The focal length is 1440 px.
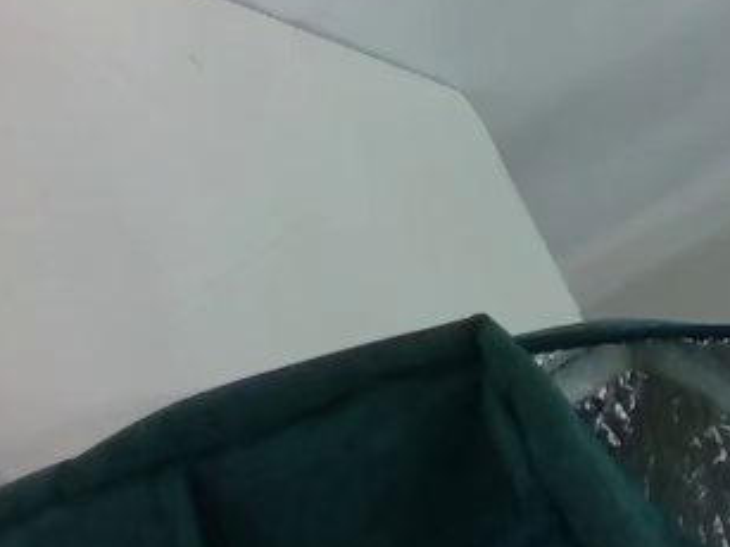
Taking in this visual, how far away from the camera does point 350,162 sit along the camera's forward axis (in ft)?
2.157

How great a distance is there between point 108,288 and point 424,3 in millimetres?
322

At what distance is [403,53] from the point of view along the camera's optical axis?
2.502ft

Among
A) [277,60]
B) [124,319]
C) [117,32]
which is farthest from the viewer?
[277,60]

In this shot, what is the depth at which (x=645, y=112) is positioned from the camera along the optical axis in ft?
3.355

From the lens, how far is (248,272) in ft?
1.709

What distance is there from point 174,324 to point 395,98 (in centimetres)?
32.7

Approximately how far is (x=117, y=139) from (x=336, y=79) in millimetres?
221

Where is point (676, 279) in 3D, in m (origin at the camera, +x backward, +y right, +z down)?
(-1.470, 0.319, 0.006)

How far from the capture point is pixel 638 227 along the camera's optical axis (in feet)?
4.391

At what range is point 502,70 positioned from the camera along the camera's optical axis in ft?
2.759

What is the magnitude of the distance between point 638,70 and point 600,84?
1.08 inches

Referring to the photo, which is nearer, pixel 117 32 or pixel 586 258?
pixel 117 32

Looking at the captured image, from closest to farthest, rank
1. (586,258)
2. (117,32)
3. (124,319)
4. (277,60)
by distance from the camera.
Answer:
(124,319), (117,32), (277,60), (586,258)

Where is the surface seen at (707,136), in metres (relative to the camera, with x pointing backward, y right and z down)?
(-1.151, 0.274, -0.110)

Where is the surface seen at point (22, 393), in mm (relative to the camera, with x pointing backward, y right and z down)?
(-381, -88, 31)

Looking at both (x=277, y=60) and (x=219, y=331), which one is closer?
(x=219, y=331)

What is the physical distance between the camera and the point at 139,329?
44.2cm

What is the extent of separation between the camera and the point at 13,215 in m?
0.419

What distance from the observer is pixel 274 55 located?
64.6 cm

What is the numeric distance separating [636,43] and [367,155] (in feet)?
0.899

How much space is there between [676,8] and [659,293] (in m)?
0.661
